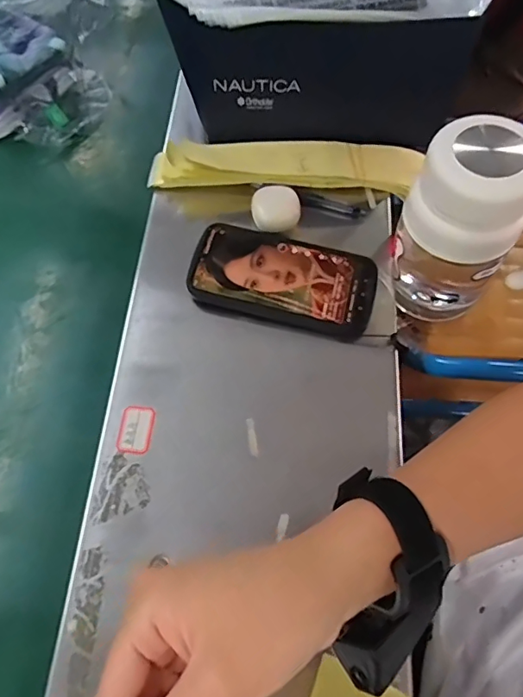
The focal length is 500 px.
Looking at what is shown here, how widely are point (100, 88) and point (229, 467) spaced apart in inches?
18.44

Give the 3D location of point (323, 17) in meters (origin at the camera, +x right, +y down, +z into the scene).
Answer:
(0.050, -0.269, 0.401)

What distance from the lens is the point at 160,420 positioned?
404mm

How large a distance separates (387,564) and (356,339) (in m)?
0.23

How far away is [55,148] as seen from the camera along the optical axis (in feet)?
1.77

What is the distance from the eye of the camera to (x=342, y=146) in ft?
1.66

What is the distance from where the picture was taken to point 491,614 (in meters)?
0.37

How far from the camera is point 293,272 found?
0.45 metres

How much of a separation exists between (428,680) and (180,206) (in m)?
0.46

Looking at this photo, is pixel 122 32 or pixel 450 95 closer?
pixel 450 95

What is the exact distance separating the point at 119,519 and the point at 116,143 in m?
0.42

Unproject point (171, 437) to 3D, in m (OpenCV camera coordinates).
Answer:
(-0.073, 0.072, 0.399)

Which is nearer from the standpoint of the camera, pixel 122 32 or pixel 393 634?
pixel 393 634

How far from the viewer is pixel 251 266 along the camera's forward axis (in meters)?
0.45

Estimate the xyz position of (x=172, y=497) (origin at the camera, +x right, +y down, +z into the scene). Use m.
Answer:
(-0.069, 0.114, 0.381)

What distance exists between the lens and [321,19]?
1.320 ft

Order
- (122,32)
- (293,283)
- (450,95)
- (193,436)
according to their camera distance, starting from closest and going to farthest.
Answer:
(193,436), (293,283), (450,95), (122,32)

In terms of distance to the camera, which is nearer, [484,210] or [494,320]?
[484,210]

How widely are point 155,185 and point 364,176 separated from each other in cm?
20.9

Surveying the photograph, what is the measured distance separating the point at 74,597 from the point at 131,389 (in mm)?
157

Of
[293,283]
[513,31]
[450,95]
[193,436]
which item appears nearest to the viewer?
[193,436]

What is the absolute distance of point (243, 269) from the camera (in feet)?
1.47

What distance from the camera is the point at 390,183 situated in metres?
0.50
